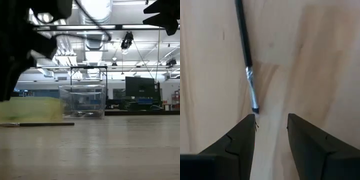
From the end effector fingertips to the thin dark-handled paintbrush at pixel [245, 52] it is 6.3 cm.
